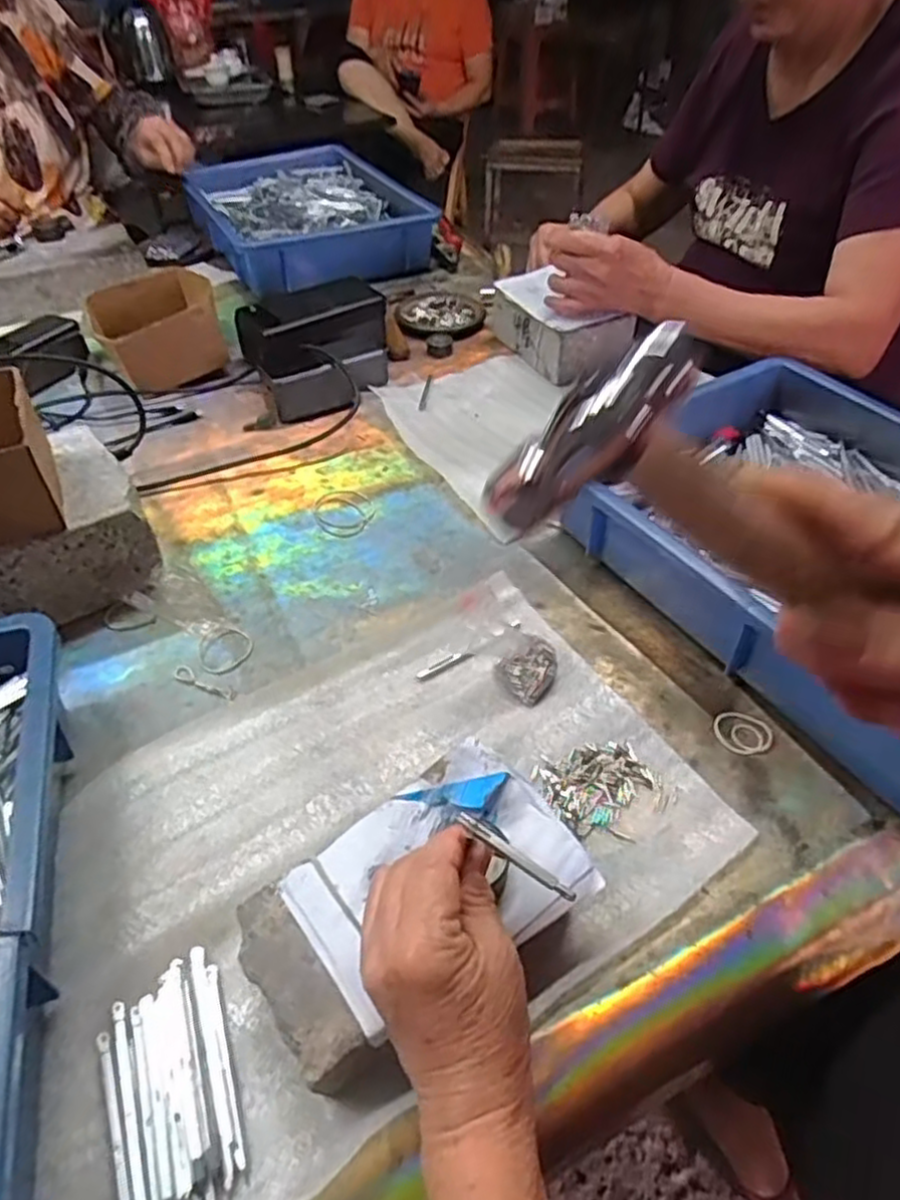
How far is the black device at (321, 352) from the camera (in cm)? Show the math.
Opposite edges: (238, 343), (386, 310)
Physical size ≈ 16.5 cm
Size in the image = sqrt((386 - 238)^2 + (343 - 310)^2) = 152 px
Focal length ≈ 720 px
Depth = focal length * physical size / size in the image = 720 * 16.5 / 152 = 78.2 cm
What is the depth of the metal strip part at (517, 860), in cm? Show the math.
Opposite edges: (459, 812), (572, 901)
Physical size ≈ 6.2 cm
Size in the image = sqrt((572 - 459)^2 + (901 - 812)^2) = 144 px
Depth = focal length * physical size / size in the image = 720 * 6.2 / 144 = 31.0 cm
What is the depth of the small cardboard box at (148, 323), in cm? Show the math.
Opposite edges: (97, 341), (214, 296)
Physical size ≈ 14.5 cm
Size in the image = sqrt((214 - 97)^2 + (341 - 296)^2) = 125 px
Depth = focal length * physical size / size in the image = 720 * 14.5 / 125 = 83.5 cm
